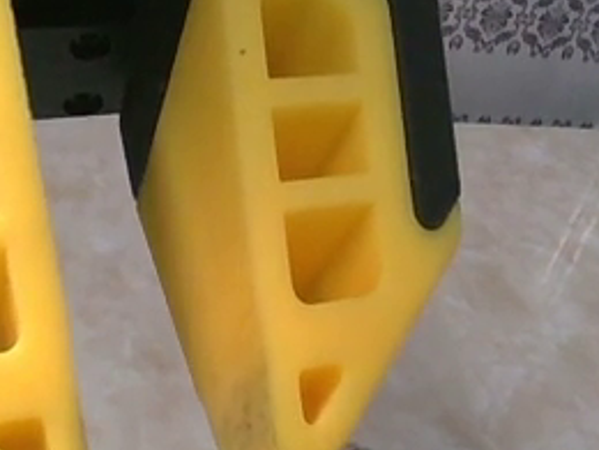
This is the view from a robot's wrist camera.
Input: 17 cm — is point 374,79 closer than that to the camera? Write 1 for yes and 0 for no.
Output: 1
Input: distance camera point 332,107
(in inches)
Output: 3.9 in
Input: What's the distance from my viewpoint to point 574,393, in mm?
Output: 546 mm
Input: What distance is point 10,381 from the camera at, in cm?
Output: 8.1 cm
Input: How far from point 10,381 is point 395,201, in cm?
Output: 4.4 cm
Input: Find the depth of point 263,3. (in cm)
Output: 9.9 cm
